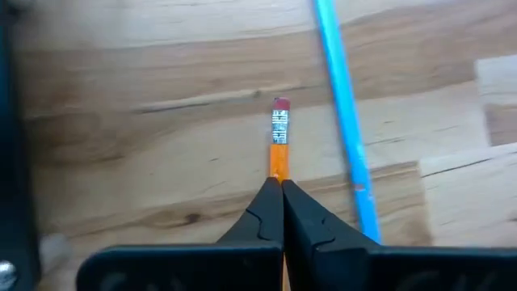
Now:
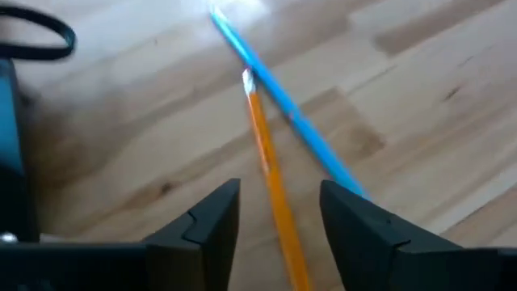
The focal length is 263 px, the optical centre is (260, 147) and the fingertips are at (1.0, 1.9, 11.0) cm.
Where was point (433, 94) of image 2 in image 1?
[504, 211]
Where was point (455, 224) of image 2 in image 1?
out of view
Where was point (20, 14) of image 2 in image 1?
out of view
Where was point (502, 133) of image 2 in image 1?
out of view
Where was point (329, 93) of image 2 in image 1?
[408, 166]
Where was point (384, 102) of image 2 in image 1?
[455, 200]
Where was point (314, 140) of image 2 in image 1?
[367, 217]
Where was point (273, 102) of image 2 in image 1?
[344, 153]
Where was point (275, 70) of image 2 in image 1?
[363, 108]
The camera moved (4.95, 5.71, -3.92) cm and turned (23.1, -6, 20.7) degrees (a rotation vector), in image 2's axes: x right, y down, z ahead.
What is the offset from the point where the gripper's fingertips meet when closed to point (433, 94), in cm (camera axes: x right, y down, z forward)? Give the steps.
In image 1: (504, 211)
Lens distortion: small
Without the rotation = (504, 211) rotated by (-23.1, 6, -20.7) degrees = (630, 225)
Disparity in x = 630 - 433 = 197 px
Pixels from centre = 630 - 260 = 370 px
Depth = (focal length × move right - pixels from centre × move ahead) / disparity = (263 × 4.95 - 370 × (-3.92)) / 197 = (1301.85 - (-1450.4)) / 197 = 2752.25 / 197 = 14.0 cm
Right of the camera = (x - centre x) × depth / focal length = (433 - 260) × 14.0 / 263 = 9.2 cm
Down from the camera = (y - centre y) × depth / focal length = (94 - 147) × 14.0 / 263 = -2.8 cm
From the fingertips = (right, down, depth) - fingertips = (9.2, -2.8, 14.0) - (1.0, 1.9, 11.0) = (8.2, -4.7, 3.0) cm
If I closed now, would that point be between the fingertips? no
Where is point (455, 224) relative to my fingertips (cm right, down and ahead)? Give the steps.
In image 1: out of view, so can't triangulate
Estimated depth ≈ 11.0 cm
Right of the camera = (x - centre x) × depth / focal length = (455 - 260) × 11.0 / 263 = 8.2 cm
Down from the camera = (y - centre y) × depth / focal length = (224 - 147) × 11.0 / 263 = 3.2 cm
From the fingertips = (right, down, depth) - fingertips = (8.2, 3.2, 11.0) - (1.0, 1.9, 11.0) = (7.2, 1.3, 0.0) cm
If I closed now, would that point be between the fingertips? no
